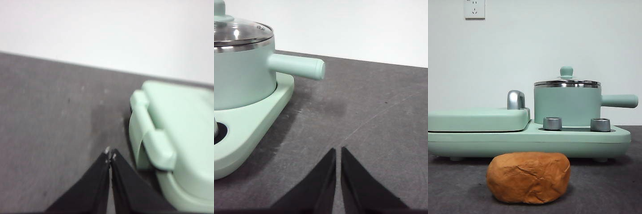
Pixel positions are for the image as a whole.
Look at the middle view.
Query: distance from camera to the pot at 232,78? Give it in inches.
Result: 10.9 inches
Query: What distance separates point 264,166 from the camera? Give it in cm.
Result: 28.0 centimetres
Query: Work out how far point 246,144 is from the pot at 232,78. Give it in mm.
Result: 93 millimetres
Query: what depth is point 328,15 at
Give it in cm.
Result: 65.9 centimetres
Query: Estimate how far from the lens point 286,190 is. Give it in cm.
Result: 25.0 centimetres
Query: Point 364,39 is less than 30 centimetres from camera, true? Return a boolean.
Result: False
